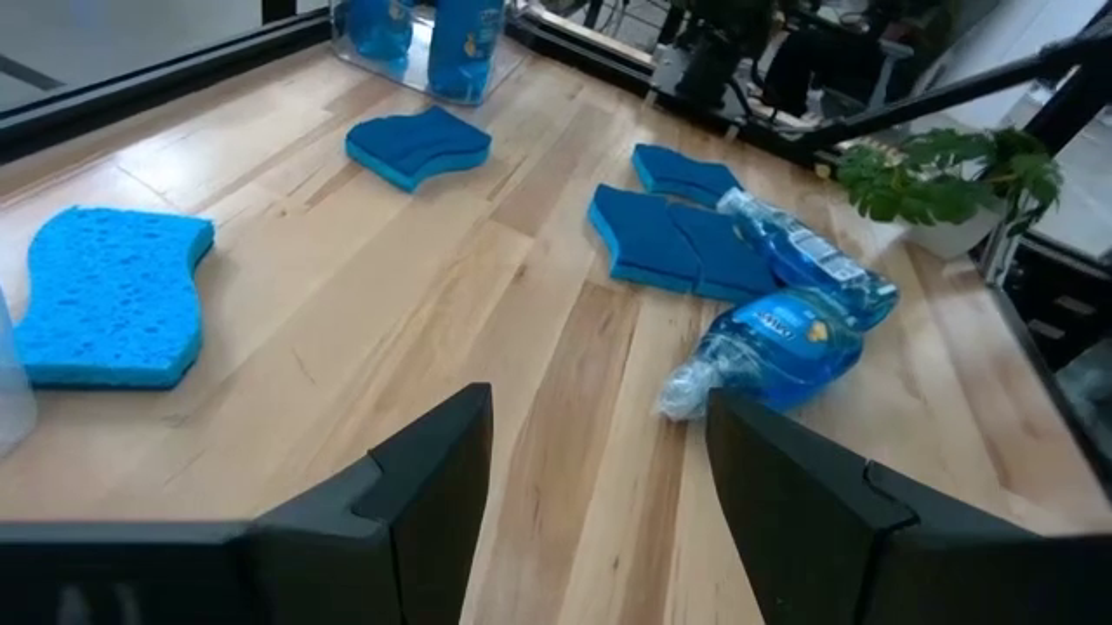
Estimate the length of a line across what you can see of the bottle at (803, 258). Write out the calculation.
Actual size ~ 16.6 cm
Opposite edges: (720, 203), (887, 315)
Apparent size = sqrt((887 - 720)**2 + (315 - 203)**2) = 201 px
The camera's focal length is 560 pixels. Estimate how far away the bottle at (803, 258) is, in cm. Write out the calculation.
Distance from the camera = focal length * actual size / apparent size = 560 * 16.6 / 201 = 46.2 cm
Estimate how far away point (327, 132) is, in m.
0.431
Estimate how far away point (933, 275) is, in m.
0.584
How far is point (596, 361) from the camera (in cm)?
34.2
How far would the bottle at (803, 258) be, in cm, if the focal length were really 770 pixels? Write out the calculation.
Distance from the camera = focal length * actual size / apparent size = 770 * 16.6 / 201 = 63.6 cm
